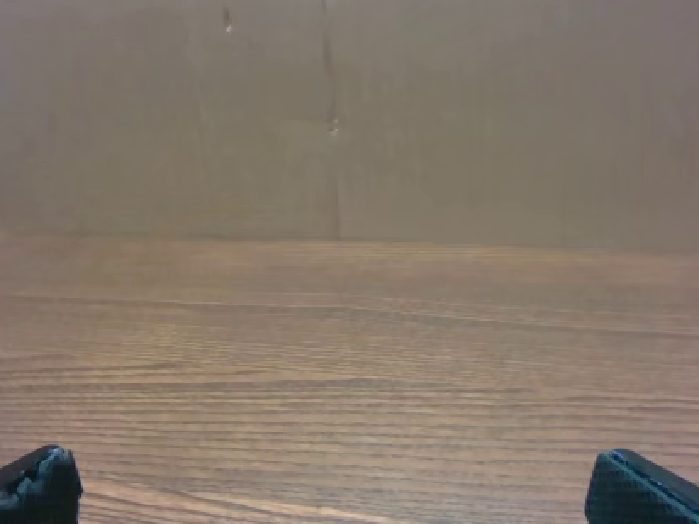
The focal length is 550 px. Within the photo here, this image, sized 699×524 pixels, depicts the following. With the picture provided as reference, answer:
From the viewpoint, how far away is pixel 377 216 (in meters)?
0.626

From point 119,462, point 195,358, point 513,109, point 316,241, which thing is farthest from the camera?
point 316,241

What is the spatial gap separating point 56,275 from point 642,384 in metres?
0.567

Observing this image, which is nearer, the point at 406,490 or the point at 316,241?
the point at 406,490

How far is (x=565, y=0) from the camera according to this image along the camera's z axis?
1.649 feet

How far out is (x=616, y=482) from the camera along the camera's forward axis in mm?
88

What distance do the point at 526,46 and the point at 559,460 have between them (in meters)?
0.377

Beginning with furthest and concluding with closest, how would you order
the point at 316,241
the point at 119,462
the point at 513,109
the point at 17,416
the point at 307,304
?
the point at 316,241 > the point at 513,109 > the point at 307,304 > the point at 17,416 > the point at 119,462

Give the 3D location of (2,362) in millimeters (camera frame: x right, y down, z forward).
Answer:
(-287, 83, 442)

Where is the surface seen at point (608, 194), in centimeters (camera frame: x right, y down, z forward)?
(26.7, -7.0, 57.8)

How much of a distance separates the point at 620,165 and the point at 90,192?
0.598m

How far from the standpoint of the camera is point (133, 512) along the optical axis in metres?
0.306

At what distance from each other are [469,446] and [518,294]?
0.211 meters

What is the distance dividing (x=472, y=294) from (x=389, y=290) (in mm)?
78

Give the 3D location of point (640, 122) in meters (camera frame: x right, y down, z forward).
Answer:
(0.281, -0.134, 0.541)

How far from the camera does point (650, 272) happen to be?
552 mm

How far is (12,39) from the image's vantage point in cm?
58.8

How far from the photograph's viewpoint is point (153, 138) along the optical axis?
0.620 m

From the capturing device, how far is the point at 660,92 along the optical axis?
52.7 cm

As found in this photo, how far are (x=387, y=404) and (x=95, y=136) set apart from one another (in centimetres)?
47.1

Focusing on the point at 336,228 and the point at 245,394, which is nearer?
the point at 245,394

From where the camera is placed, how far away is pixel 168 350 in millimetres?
454

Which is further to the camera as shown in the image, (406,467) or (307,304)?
(307,304)
